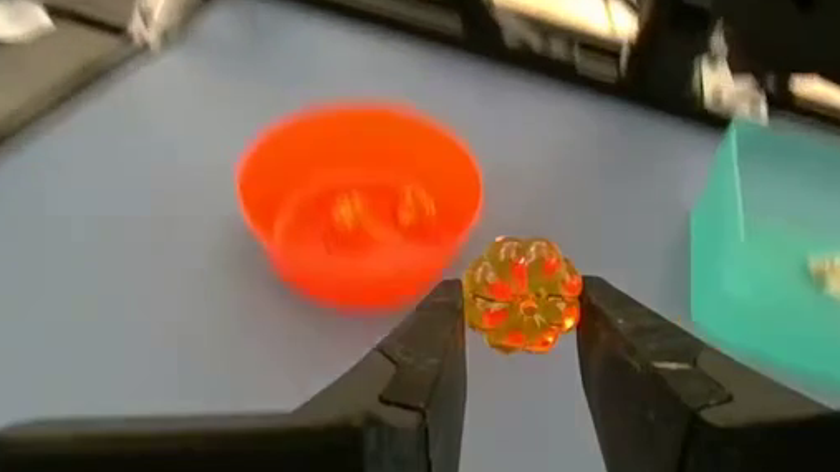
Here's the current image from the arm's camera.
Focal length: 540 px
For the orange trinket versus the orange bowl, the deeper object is the orange bowl.
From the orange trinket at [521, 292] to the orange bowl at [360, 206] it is 209 mm.
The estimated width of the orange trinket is 21 mm.
